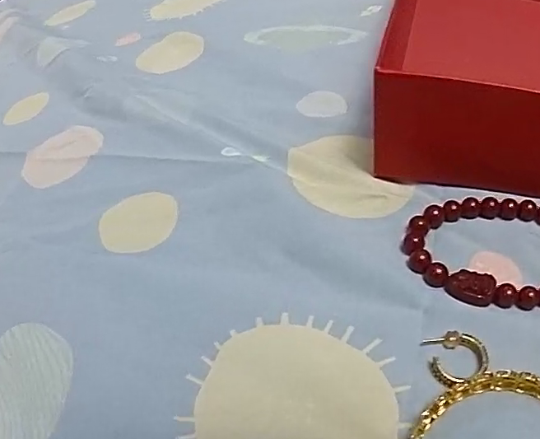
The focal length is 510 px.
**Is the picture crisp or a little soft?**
A little soft

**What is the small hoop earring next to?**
The small hoop earring is next to a gold chain-like piece of jewelry.

**Can you tell how far the spot at pixel (276, 310) is from the camera?**
16.1 centimetres

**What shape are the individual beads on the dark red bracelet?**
Round, like small balls

